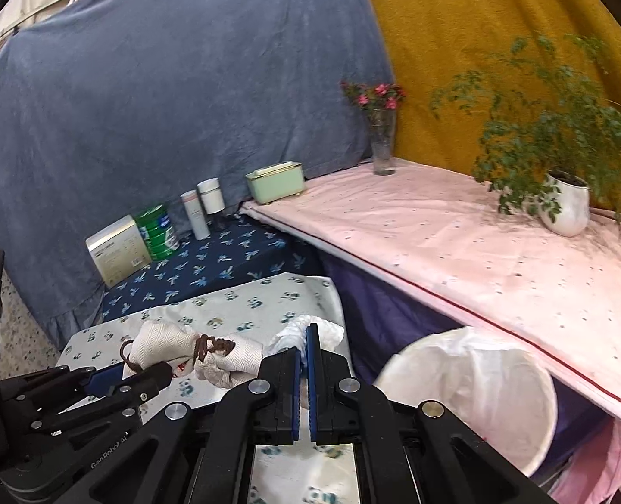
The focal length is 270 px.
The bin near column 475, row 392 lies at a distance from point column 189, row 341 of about 41.4 cm.
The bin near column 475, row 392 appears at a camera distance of 32.1 cm.
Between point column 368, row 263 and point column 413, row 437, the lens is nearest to point column 413, row 437.
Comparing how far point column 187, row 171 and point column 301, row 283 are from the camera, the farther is point column 187, row 171.
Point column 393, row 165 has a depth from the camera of 114.7 cm.
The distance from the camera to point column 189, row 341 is 15.2 cm.
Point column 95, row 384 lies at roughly 11.3 cm from the camera.
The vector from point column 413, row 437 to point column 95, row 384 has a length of 17.9 cm.
